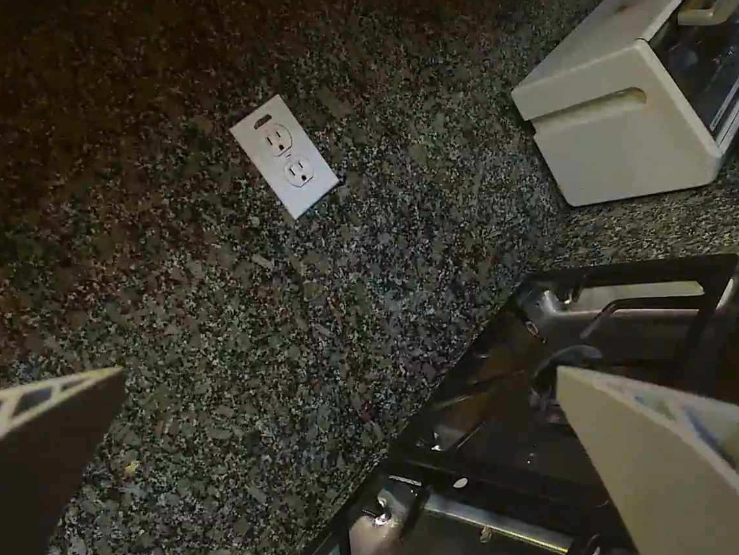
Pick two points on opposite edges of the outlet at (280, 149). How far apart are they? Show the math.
Real span ≈ 11.2 cm
Edge pixels: (253, 111), (317, 201)
Apparent span = √((317 - 253)² + (201 - 111)²) = 110 px
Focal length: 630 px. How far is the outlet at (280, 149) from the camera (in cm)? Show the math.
Distance from the camera = focal length × real span / apparent span = 630 × 11.2 / 110 = 64.1 cm
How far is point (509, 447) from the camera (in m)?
0.518
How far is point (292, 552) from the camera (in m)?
0.594
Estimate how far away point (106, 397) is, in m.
0.099
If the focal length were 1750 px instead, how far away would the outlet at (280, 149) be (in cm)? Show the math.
Distance from the camera = focal length × real span / apparent span = 1750 × 11.2 / 110 = 178.2 cm
